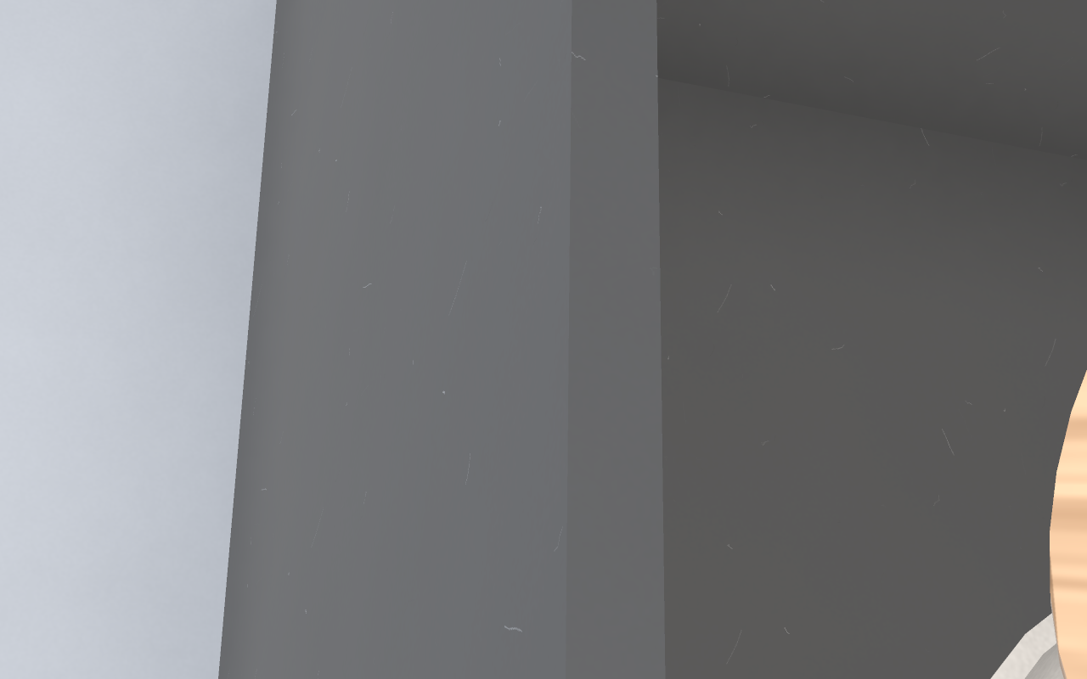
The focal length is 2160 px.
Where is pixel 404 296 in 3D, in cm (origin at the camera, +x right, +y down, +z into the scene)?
(-1.5, -0.5, 23.1)

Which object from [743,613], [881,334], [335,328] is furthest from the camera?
[881,334]

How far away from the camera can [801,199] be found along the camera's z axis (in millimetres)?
392

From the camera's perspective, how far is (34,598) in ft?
1.049

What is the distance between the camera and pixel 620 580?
0.159 meters

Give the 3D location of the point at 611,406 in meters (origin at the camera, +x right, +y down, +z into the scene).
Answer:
(0.005, 0.005, 0.165)

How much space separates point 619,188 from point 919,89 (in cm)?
23.3

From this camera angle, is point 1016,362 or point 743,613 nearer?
point 743,613

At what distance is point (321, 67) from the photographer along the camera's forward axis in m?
0.315

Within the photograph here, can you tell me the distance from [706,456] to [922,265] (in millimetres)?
62

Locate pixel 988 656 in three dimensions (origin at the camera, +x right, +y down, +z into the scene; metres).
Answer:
(0.074, 0.053, 0.362)

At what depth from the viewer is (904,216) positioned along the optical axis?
0.397m

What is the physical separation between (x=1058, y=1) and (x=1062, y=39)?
12 mm

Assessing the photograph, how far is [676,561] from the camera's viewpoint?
0.352 metres

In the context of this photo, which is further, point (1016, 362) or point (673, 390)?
point (1016, 362)

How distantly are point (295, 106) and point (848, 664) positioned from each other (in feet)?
0.416

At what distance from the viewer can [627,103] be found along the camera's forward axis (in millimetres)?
178

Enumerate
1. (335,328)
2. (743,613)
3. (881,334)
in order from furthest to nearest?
(881,334) → (743,613) → (335,328)

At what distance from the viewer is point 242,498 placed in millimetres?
327

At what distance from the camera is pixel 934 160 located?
1.330 feet

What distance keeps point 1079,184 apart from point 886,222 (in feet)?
0.147

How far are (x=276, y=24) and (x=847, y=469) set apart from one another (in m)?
0.125
